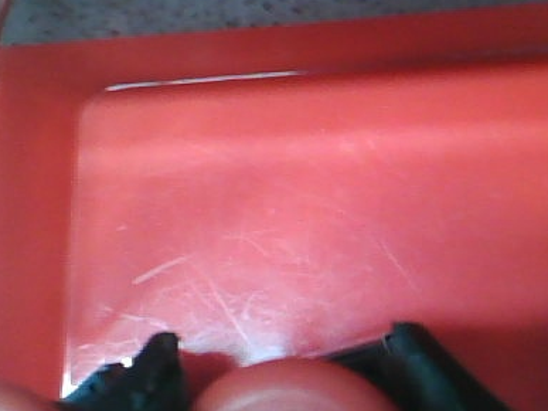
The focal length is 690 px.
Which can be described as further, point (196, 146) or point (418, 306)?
point (196, 146)

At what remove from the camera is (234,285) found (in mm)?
198

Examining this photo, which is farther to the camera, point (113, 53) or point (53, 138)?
point (53, 138)

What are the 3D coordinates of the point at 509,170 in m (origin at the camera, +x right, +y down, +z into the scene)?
(0.065, -0.010, 0.191)

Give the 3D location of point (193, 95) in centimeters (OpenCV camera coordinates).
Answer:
(-2.5, -3.4, 21.2)

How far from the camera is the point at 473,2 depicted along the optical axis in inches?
5.73

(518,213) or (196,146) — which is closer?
(518,213)

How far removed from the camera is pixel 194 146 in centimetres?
20.9

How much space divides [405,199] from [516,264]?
3.4 centimetres

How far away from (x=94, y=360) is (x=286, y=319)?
0.186 feet

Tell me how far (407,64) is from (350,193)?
0.132 ft

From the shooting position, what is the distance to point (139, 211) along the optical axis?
8.19 inches

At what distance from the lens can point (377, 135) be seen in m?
0.199

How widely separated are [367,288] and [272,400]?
0.101 metres

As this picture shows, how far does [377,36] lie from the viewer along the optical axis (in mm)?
176

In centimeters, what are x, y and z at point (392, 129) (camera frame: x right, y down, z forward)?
(3.4, -2.2, 19.9)

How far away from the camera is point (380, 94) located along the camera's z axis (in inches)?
7.94

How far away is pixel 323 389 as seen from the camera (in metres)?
0.094

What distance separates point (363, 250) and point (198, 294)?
0.049 meters

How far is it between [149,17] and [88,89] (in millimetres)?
68

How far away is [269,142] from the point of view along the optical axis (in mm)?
205
